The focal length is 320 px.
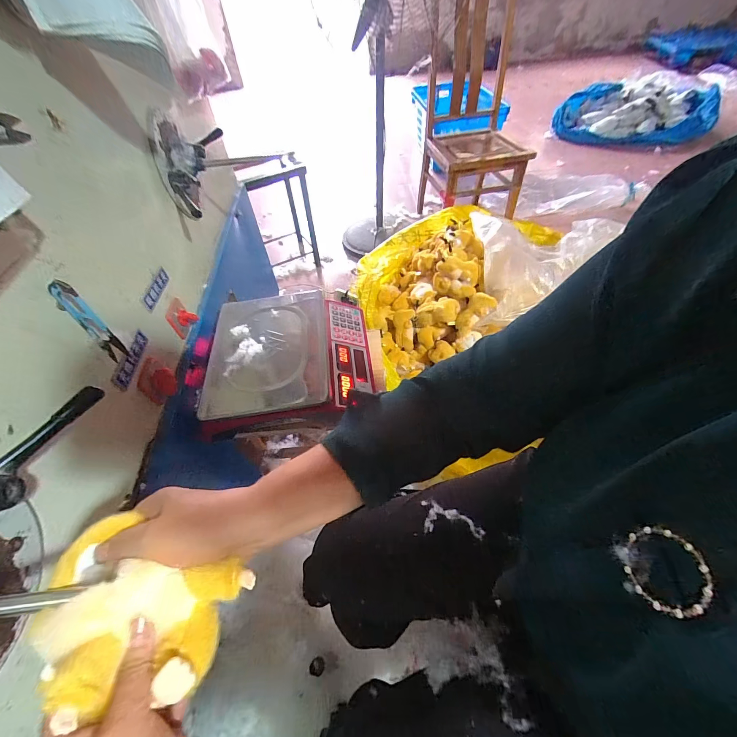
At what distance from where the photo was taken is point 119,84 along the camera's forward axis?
20.30 inches

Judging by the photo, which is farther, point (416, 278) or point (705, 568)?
point (416, 278)

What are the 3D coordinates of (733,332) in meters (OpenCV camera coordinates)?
(0.160, -0.016, 0.141)

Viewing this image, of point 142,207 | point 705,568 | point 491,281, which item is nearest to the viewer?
point 705,568

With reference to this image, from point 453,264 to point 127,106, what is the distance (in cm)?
89.7

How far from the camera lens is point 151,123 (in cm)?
58.1

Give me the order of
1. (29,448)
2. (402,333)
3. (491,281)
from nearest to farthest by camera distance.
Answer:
(29,448) → (491,281) → (402,333)

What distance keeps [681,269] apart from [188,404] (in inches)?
29.39

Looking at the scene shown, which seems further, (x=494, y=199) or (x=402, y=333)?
(x=494, y=199)

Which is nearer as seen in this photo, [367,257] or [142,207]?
[142,207]

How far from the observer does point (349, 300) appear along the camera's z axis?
4.756 feet

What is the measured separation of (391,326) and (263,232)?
1.209m

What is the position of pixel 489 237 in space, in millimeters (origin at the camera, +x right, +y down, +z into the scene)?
(413, -448, 1097)

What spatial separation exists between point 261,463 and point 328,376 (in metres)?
0.307

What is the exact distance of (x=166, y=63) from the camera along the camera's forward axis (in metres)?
0.419

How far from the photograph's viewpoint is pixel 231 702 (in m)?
0.499

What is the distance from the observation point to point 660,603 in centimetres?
15.3

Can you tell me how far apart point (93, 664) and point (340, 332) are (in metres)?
0.573

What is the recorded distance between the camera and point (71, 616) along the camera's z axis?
0.193m

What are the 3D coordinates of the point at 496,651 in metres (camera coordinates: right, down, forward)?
(0.140, 0.309, 0.351)

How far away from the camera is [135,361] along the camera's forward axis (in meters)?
0.488

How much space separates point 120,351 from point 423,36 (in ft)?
6.059

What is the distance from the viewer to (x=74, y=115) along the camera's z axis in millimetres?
424
